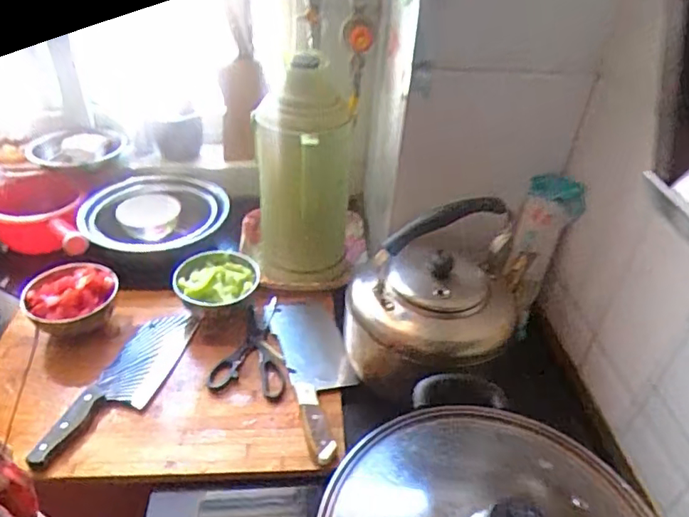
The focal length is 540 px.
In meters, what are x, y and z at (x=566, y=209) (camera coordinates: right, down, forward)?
(0.354, -0.078, 0.867)

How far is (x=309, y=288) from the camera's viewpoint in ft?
3.29

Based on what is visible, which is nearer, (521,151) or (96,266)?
(96,266)

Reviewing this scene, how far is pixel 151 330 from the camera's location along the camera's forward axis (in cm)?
87.4

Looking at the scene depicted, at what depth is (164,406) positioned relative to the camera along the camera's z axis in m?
0.77

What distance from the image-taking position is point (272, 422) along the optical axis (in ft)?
2.46

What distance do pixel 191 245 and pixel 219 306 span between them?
18.2 cm

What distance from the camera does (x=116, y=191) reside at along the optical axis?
111.4 centimetres

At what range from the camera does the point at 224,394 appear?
78.4 centimetres

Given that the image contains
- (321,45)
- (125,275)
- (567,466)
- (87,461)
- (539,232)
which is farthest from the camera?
(321,45)

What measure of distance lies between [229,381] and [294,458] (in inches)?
6.31

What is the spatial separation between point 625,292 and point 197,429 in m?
0.60

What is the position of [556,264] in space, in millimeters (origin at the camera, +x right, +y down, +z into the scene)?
(352, 10, 902)

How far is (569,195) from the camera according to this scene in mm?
873

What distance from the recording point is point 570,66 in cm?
84.7

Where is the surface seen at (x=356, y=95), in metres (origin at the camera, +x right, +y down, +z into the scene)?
(0.026, -0.336, 1.115)

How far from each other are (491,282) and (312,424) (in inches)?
12.86

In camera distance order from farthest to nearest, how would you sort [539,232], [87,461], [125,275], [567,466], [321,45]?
[321,45]
[125,275]
[539,232]
[87,461]
[567,466]

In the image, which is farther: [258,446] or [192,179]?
[192,179]

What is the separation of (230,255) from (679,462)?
700 mm

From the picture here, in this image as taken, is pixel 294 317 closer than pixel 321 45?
Yes

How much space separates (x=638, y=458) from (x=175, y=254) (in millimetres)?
768

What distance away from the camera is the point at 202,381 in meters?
0.81
